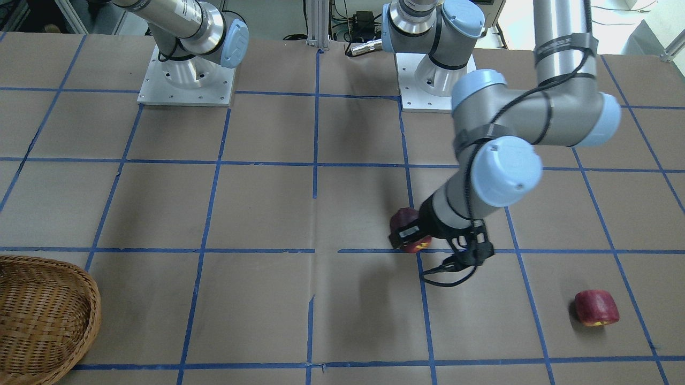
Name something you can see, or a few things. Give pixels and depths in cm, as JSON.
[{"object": "aluminium frame post", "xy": [318, 10], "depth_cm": 108.7}]
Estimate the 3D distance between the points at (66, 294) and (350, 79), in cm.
89.0
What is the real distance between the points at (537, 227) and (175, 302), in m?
0.845
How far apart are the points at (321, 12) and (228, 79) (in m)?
0.338
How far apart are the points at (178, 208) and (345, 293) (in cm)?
44.5
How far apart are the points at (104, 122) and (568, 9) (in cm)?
107.7
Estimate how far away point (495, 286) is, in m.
0.831
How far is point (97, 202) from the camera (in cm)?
88.7
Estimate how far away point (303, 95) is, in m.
1.090
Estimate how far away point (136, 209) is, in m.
0.884
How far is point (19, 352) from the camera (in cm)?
70.0
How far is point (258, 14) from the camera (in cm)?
230.7
